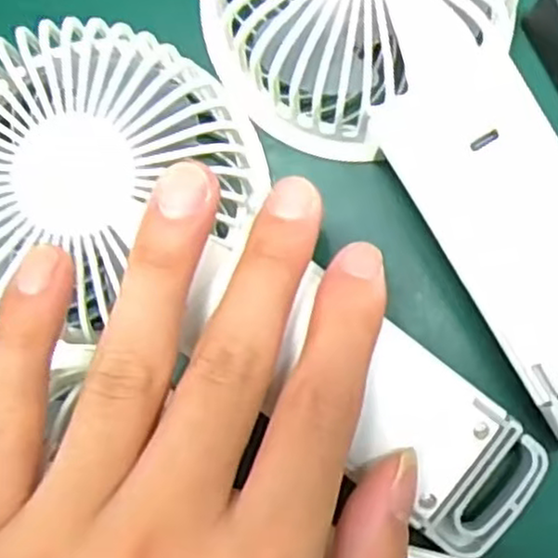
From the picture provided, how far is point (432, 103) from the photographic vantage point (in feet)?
0.605

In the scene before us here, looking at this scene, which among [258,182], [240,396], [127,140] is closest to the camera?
[240,396]

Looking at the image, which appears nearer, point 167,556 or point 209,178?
point 167,556

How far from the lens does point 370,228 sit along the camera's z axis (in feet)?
0.713

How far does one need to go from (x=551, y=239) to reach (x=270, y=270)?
0.076m

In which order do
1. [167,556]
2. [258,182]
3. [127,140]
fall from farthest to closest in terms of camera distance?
[258,182] → [127,140] → [167,556]

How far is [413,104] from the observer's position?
7.27 inches

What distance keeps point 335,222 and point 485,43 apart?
0.065 metres

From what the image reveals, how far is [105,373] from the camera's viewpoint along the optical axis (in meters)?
0.157

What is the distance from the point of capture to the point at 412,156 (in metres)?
0.190

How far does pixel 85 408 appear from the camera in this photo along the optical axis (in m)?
0.155

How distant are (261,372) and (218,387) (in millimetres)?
12

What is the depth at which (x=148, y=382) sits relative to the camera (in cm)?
15.8

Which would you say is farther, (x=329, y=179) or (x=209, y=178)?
(x=329, y=179)

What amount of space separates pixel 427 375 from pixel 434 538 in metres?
0.044

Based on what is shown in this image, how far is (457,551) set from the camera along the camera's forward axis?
7.39 inches

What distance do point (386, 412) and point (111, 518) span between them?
0.245ft

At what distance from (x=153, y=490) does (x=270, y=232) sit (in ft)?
0.216

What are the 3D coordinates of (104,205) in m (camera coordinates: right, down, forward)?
(-0.042, -0.017, 0.176)

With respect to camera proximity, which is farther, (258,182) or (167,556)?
(258,182)

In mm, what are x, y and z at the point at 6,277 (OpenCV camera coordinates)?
(-62, 0, 168)

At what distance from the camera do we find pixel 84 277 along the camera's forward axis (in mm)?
174

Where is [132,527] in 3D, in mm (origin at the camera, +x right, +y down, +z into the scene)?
(-29, 49, 139)
